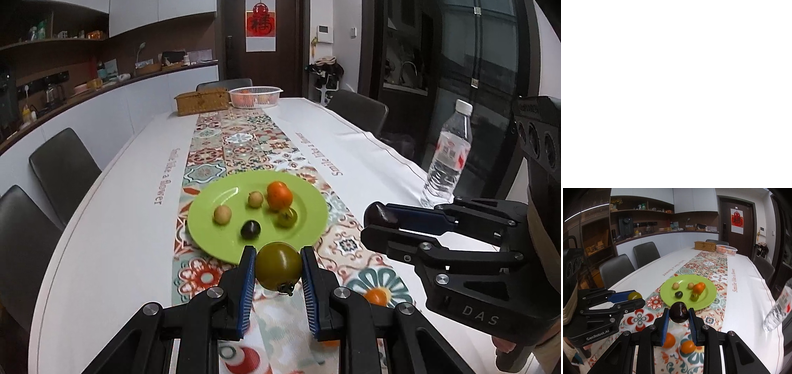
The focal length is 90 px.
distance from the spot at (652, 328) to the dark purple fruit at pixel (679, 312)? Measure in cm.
~4.2 cm
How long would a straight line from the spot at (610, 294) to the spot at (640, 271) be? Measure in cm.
~47.4 cm
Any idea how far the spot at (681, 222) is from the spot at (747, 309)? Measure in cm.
~238.8 cm
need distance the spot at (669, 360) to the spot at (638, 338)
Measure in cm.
~15.2 cm
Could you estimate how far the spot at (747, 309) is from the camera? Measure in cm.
~24.1 cm
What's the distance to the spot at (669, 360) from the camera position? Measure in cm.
~14.9 cm
